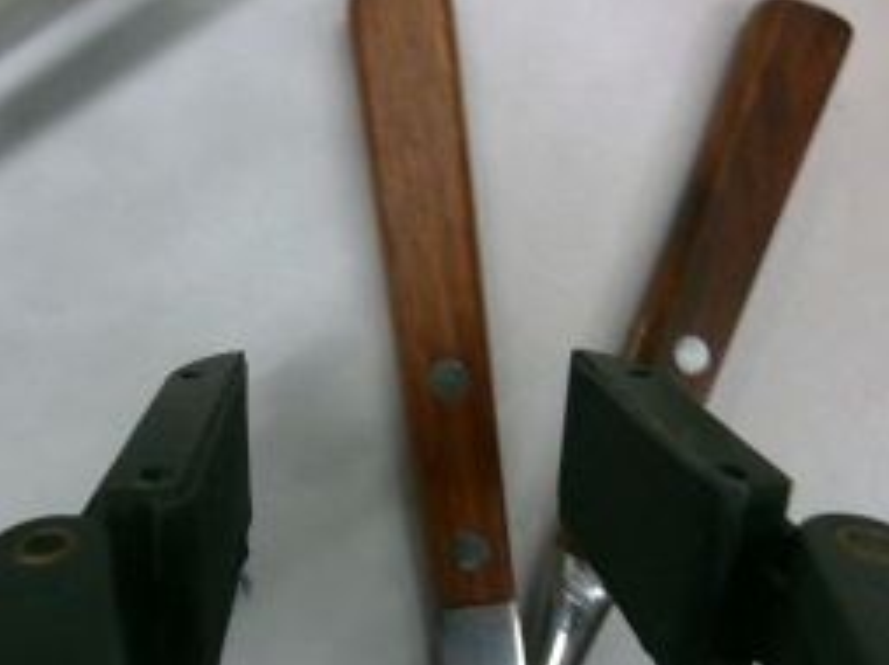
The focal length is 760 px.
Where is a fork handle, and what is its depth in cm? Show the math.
Location: (740, 162)
Edge pixels: (694, 177), (782, 212)
Apparent size = √((782 − 694)² + (212 − 177)²) = 95 px
Physical size ≈ 1.5 cm
Distance = focal length × physical size ÷ apparent size = 760 × 1.5 ÷ 95 = 12.0 cm
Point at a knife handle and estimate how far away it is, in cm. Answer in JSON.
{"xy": [432, 288], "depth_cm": 11.8}
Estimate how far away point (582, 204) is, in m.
0.129
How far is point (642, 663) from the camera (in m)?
0.133
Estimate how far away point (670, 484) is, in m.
0.075
